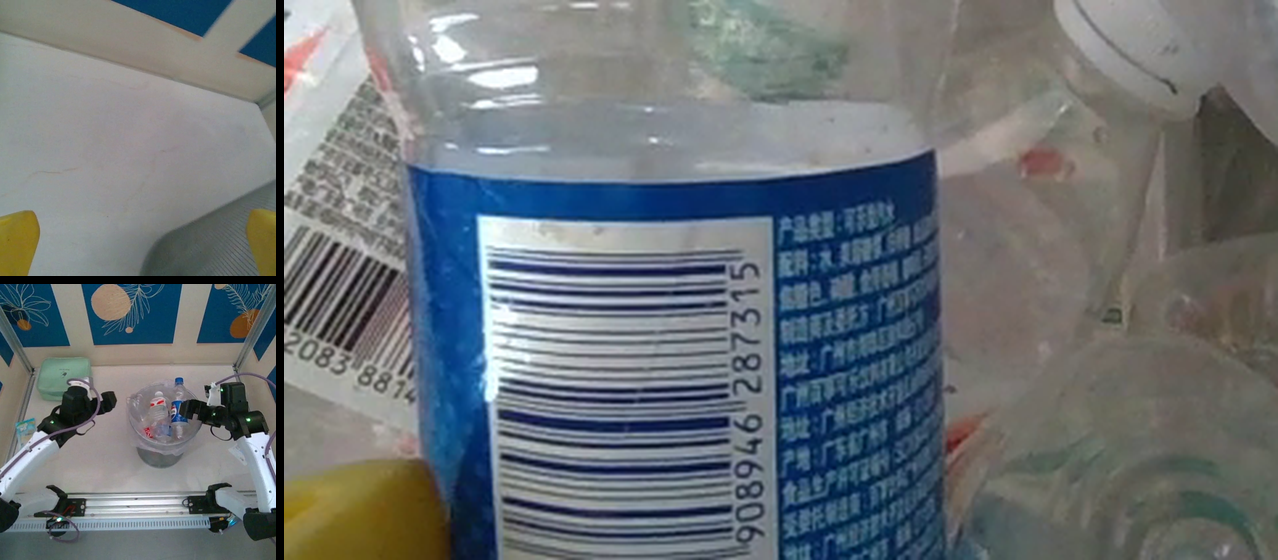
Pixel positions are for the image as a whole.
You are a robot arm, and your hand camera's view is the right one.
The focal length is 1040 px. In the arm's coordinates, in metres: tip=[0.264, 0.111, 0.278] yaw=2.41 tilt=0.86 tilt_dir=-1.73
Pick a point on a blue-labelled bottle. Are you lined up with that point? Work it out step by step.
Blue-labelled bottle: at (690, 381)
Spot straight below the gripper: (950, 509)
Gap right in the picture ~ -0.012 m
Gap up in the picture ~ 0.012 m
Picture right, in the arm's axes = (cos(yaw), sin(yaw)) = (cos(2.41), sin(2.41)) = (-0.744, 0.668)
Picture up, in the arm's axes = (-sin(yaw), cos(yaw)) = (-0.668, -0.744)
Move = gap right * picture right + gap up * picture up = -0.012 * (-0.744, 0.668) + 0.012 * (-0.668, -0.744) = (0.001, -0.017) m
Target = tip + move = (0.264, 0.111) + (0.001, -0.017) = (0.265, 0.094) m
Distance to move = sqrt(0.001**2 + (-0.017)**2) = 0.017 m
Lined up (within 0.02 m)? 0.017 < 0.02, so yes
